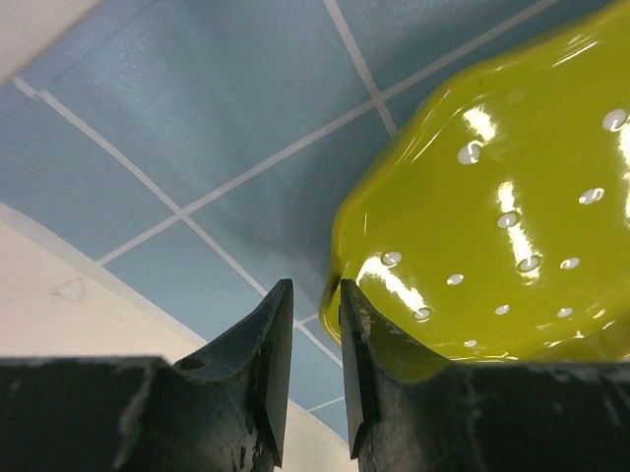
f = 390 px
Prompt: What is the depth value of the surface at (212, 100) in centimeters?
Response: 11.7

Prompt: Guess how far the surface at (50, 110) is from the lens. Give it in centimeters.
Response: 11.4

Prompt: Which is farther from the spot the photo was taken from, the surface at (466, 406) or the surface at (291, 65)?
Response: surface at (291, 65)

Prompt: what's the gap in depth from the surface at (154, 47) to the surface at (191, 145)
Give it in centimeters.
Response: 2.0

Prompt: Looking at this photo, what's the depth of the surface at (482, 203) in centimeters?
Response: 14.1

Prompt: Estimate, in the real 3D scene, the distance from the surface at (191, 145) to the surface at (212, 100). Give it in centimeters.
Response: 1.7

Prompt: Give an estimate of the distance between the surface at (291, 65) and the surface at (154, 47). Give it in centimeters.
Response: 3.9

